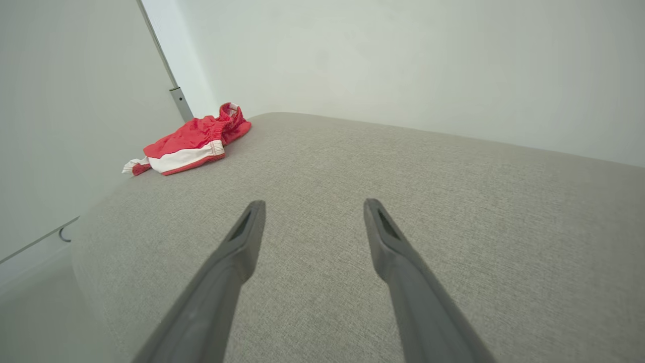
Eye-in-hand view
**Question:** Judge whether the garment located at (189, 141) lies more than 8 in away from the camera. Reply YES or NO.
**Answer:** YES.

**Question:** Please tell me the depth of point (326, 307) as seen from the camera.
**Answer:** Approx. 7.5 in.

**Question:** How far does point (301, 58) lie from the point of view of this shot?
**Answer:** Approx. 26.4 in.

**Question:** What is the distance between the garment located at (189, 141) and point (218, 204), measured point to point?
**Answer:** Approx. 8.3 in.

**Question:** Camera-to-point (202, 85) range?
**Answer:** Approx. 41.4 in.

**Question:** At what distance from the camera does point (387, 37) appear?
**Answer:** Approx. 20.0 in.

**Question:** Is the distance from the camera to point (491, 220) smaller than the distance from the camera to point (148, 178)? Reply YES or NO.
**Answer:** YES.

**Question:** Depth reading at point (218, 204)?
**Answer:** Approx. 12.5 in.

